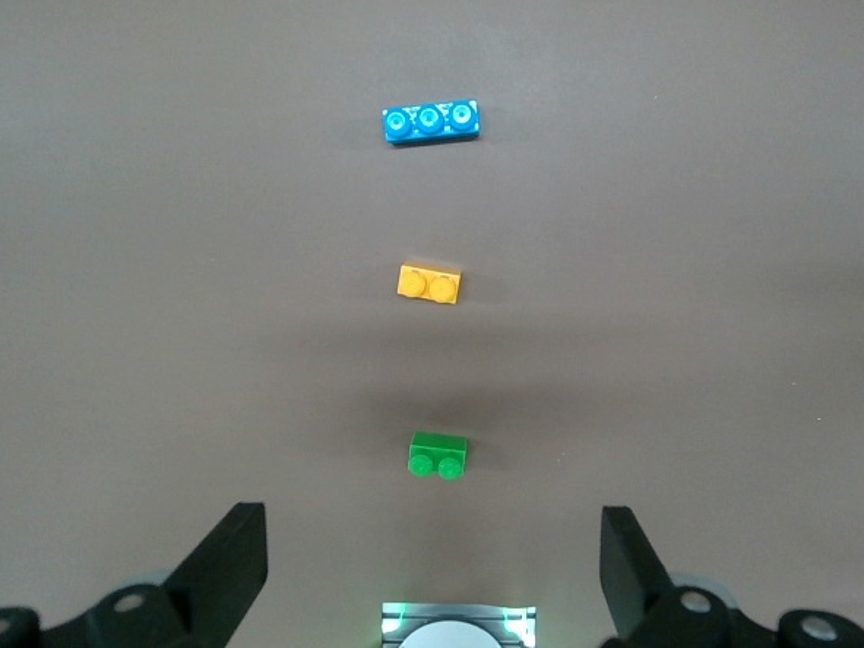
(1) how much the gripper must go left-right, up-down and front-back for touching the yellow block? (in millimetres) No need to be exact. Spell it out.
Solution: Left by thirty-four millimetres, up by forty-five millimetres, forward by four hundred thirty-six millimetres
